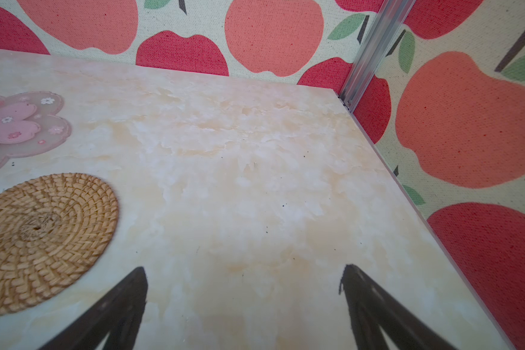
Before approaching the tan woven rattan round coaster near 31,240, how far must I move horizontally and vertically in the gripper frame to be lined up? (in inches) 6.4 to the left, then 1.3 down
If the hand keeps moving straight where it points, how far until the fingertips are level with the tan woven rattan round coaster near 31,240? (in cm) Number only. 5.3
